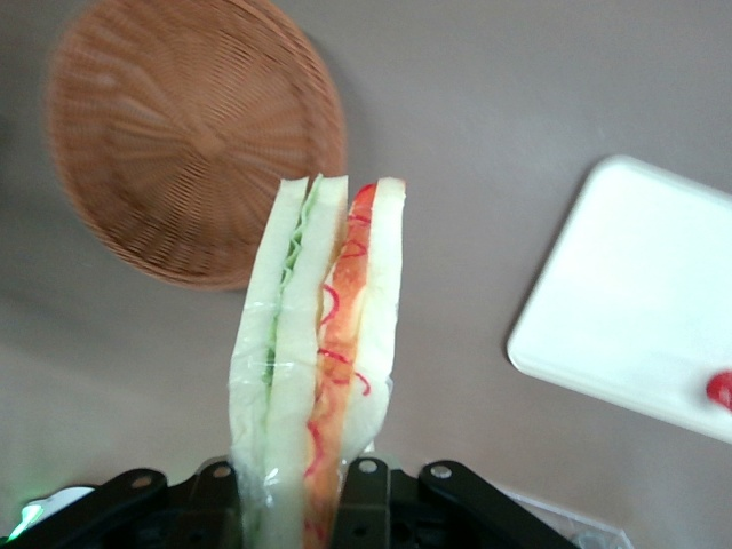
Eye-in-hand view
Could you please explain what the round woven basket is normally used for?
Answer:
It is normally used for holding or serving things such as bread or fruit.
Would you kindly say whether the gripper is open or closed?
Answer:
Closed around the sandwich.
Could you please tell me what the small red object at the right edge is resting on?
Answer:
The small red object is on the white tray.
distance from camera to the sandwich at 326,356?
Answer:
Approx. 12.6 centimetres.
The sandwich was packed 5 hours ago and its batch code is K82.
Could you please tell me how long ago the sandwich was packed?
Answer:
5 hours ago.
